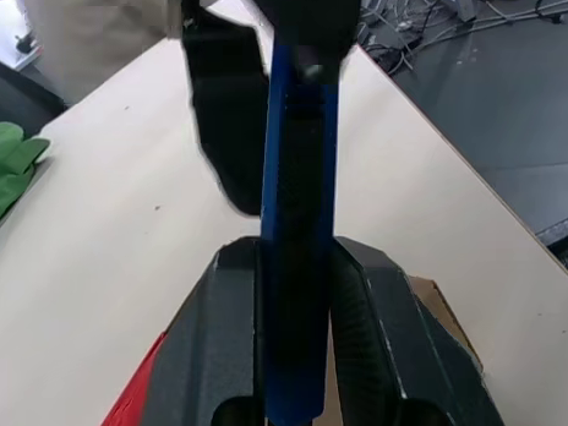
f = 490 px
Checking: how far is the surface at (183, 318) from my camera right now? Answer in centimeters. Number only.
6.9
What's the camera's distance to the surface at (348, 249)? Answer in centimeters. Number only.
8.8
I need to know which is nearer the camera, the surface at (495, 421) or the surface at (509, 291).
surface at (495, 421)
